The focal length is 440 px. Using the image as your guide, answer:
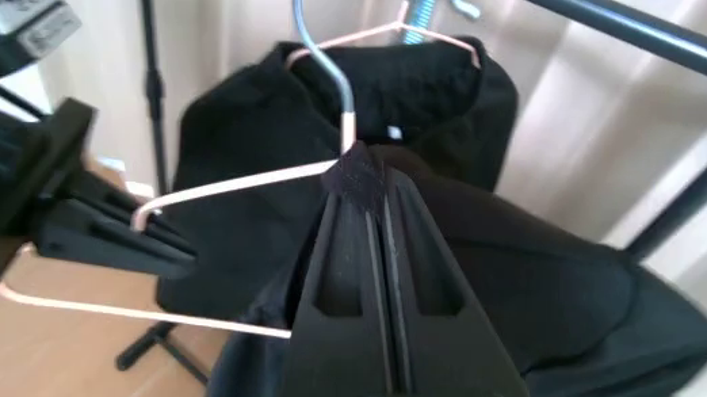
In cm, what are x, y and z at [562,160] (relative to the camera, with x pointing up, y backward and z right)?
(5.3, -61.8, 29.4)

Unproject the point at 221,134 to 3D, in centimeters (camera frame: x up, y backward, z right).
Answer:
(6.8, -46.1, -14.2)

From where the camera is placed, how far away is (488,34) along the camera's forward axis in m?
0.569

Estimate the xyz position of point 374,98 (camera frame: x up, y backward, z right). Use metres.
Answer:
(0.115, -0.500, 0.023)

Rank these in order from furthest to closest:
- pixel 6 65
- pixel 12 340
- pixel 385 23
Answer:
pixel 12 340 > pixel 385 23 > pixel 6 65

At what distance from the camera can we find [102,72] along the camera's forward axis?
1221 mm

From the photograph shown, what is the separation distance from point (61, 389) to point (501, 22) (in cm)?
120.9

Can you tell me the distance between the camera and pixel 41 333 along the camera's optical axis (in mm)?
1071

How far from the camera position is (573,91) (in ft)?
1.816

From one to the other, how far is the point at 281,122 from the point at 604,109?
1.319 ft

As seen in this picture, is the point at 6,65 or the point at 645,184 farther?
the point at 645,184

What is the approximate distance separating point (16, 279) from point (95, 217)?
4.018 feet

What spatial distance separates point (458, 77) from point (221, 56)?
0.568m

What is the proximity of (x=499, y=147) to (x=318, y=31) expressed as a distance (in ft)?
1.171

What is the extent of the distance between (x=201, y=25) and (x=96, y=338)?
2.753 ft

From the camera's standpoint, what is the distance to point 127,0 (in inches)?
38.54

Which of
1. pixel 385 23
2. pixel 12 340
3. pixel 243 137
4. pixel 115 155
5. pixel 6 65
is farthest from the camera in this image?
pixel 115 155

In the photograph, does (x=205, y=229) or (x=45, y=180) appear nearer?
(x=45, y=180)

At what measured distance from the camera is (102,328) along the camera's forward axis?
1.125m

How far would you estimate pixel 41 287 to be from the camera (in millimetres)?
1153

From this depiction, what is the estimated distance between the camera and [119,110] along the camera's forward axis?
1.289 m

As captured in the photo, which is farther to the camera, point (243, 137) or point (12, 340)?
point (12, 340)

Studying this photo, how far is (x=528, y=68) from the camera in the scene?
1.861 feet
